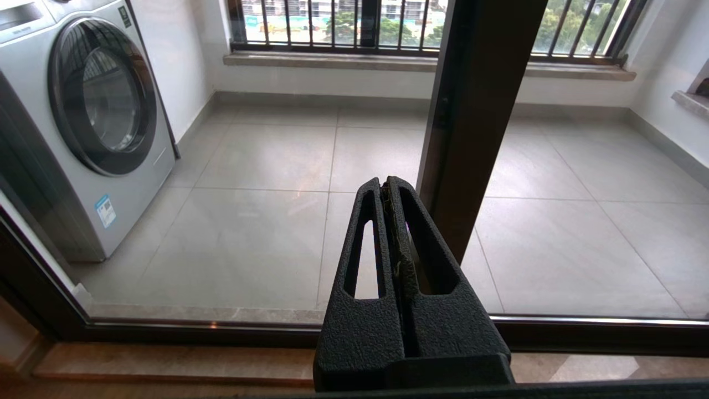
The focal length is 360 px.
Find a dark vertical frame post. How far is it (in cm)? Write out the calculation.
Pixel: (470, 121)
Edge pixels: (429, 107), (504, 131)
Size in pixels = √((504 - 429)² + (131 - 107)²) = 79 px
Real size ≈ 12.4 cm
Distance = focal length · real size / size in pixels = 360 · 12.4 / 79 = 56.5 cm
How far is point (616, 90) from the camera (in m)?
2.095
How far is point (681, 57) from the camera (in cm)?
185.9
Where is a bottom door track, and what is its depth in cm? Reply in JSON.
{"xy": [221, 333], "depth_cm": 103.7}
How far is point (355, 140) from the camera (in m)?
1.907
